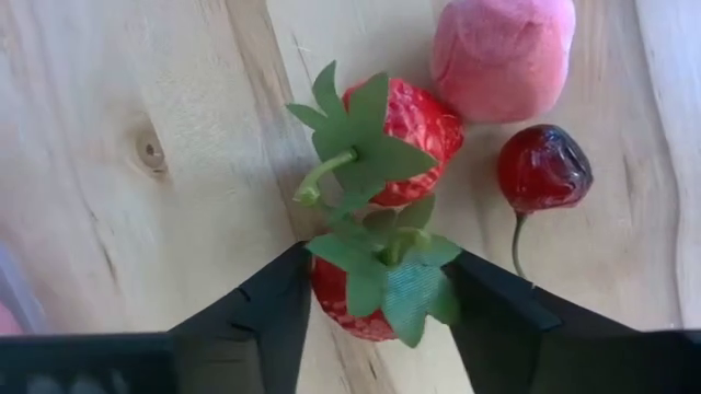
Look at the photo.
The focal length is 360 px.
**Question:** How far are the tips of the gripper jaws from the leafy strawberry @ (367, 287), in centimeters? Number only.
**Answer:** 2.9

